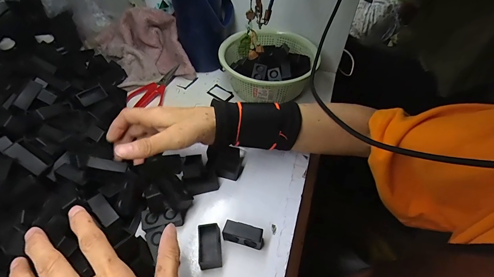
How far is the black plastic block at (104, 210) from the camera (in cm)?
28.5
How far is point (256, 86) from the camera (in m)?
0.470
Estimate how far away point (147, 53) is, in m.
0.484
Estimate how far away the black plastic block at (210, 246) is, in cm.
29.0
